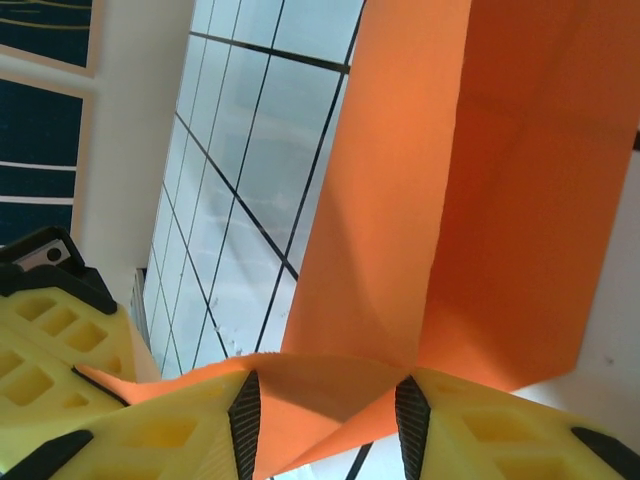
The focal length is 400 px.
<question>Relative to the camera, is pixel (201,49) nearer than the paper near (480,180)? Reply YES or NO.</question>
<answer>NO</answer>
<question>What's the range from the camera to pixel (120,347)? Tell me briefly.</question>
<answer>Its depth is about 0.123 meters.</answer>
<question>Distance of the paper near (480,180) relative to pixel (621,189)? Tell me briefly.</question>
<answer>Best guess: 0.033 meters.</answer>
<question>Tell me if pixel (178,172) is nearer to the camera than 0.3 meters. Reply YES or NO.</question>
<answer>NO</answer>
